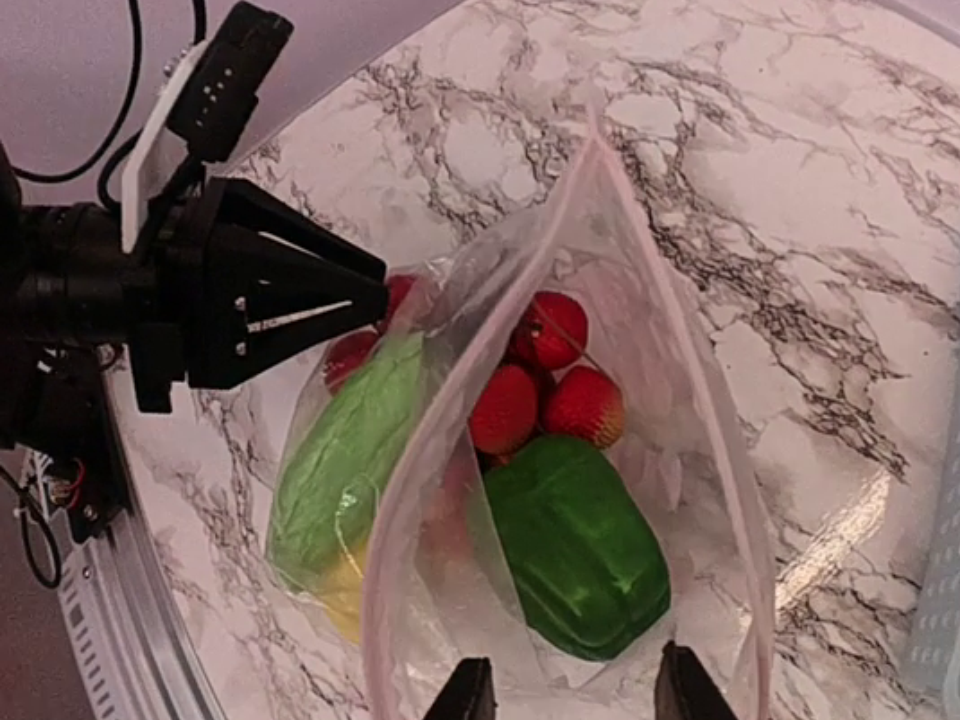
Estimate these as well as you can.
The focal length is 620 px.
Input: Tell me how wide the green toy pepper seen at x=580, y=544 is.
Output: Roughly 2.2 inches.
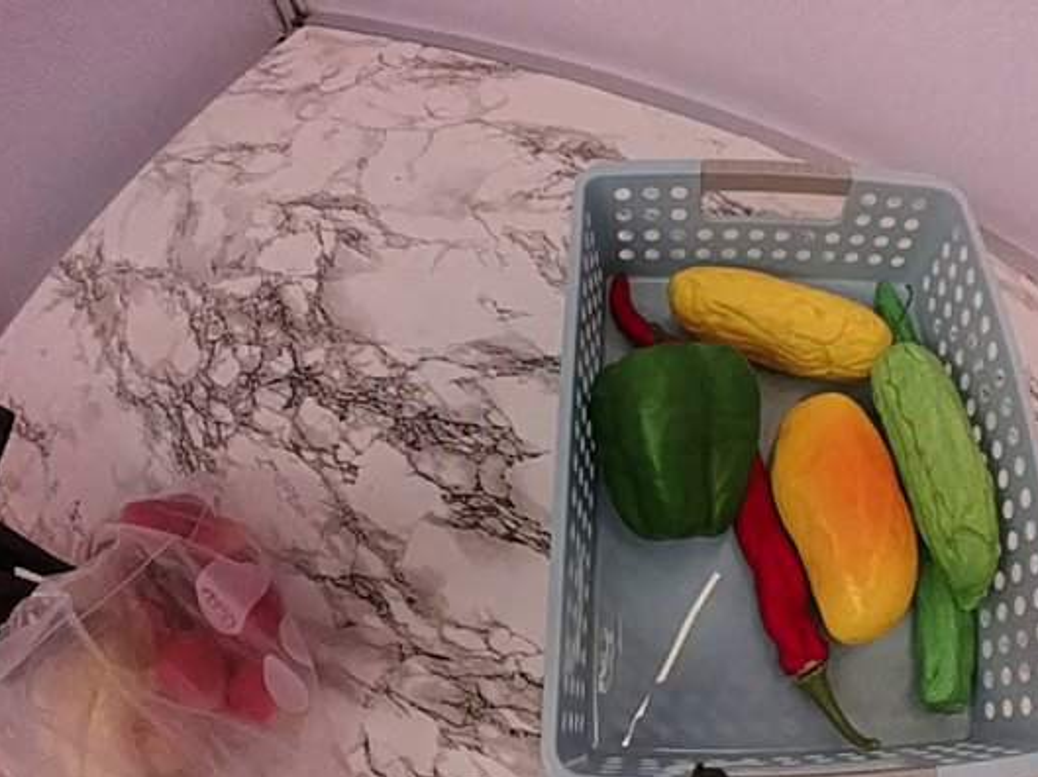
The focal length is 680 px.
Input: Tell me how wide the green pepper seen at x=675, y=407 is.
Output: Roughly 2.9 inches.
